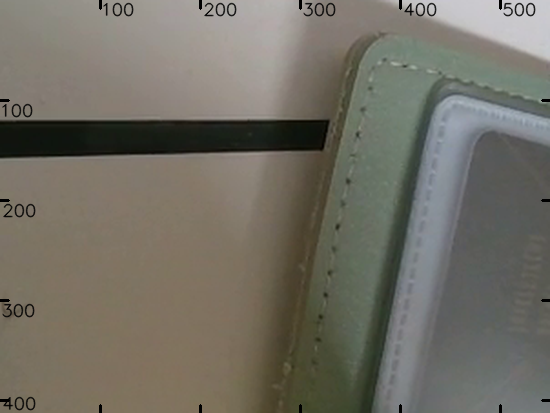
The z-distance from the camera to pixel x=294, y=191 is 95 mm.
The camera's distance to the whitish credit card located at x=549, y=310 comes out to 102 mm.
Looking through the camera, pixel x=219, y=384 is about 96 mm away.
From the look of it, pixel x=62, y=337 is 88 mm from the camera.
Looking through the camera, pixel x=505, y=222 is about 97 mm away.
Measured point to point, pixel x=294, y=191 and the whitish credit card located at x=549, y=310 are 42 mm apart.
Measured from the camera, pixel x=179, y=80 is 88 mm away.
